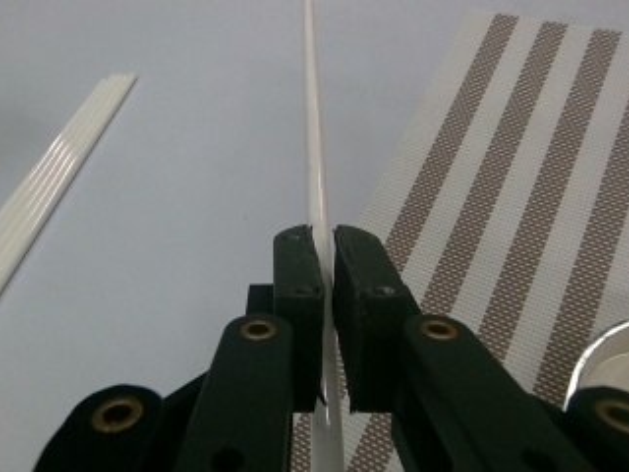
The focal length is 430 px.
Point (x=250, y=329) and point (x=130, y=274): how much farther off is the second one?
(A) 12 centimetres (B) 3 centimetres (C) 1 centimetre (D) 6 centimetres
-> (A)
How far is point (x=266, y=331) from me, looking through this camera?
(A) 52 centimetres (B) 27 centimetres (C) 14 centimetres (D) 7 centimetres
-> (D)
Does point (x=486, y=128) appear closer to the camera than point (x=529, y=254) in this picture?
(A) No (B) Yes
-> (A)
